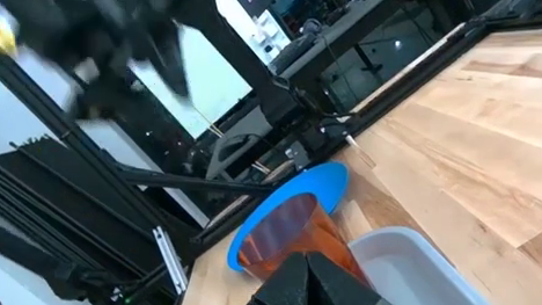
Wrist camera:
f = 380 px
The gripper's remaining advance to be level with the cup at (293,242) is 6.6 inches.
